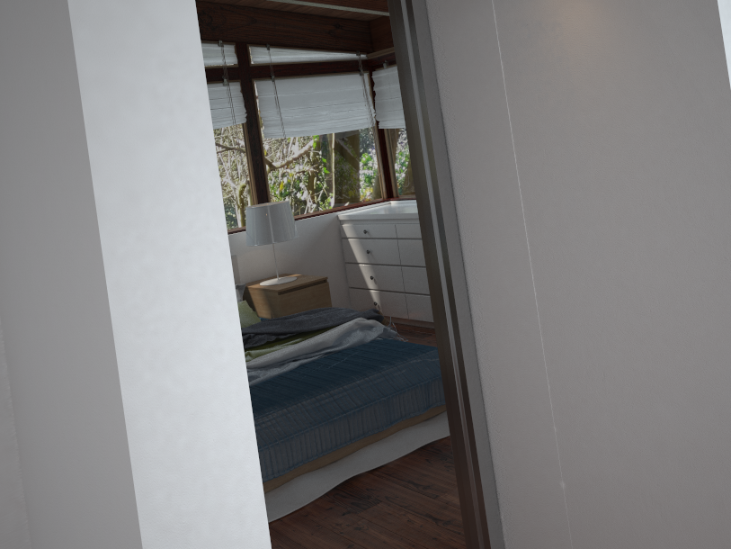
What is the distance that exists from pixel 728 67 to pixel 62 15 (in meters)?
1.14

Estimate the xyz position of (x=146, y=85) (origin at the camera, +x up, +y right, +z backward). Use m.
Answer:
(0.22, -0.26, -0.92)

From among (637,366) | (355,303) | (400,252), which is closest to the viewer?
(637,366)

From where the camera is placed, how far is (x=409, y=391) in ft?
13.4

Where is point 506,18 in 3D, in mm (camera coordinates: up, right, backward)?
(592, 330, -1756)

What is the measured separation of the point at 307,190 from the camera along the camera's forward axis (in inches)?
263

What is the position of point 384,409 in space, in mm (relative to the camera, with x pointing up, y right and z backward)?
(-640, 94, -3983)

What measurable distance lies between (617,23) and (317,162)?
5.29m

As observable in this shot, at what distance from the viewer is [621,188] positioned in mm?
1626

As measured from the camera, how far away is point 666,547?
5.79 ft

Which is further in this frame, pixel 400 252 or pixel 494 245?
pixel 400 252

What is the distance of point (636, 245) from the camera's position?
1.63 m

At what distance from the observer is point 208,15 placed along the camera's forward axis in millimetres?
6059

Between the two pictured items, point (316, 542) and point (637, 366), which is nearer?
point (637, 366)

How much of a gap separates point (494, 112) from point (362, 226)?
15.1 feet

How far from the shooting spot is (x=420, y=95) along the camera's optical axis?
6.48 ft

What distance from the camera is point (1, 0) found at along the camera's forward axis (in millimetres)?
1070

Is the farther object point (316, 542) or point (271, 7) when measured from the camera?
point (271, 7)

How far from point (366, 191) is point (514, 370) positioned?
203 inches

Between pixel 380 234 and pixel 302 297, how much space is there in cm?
89

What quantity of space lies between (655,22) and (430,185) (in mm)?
735

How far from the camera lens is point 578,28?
63.3 inches

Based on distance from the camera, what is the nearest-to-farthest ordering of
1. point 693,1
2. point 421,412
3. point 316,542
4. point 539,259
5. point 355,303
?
point 693,1 → point 539,259 → point 316,542 → point 421,412 → point 355,303
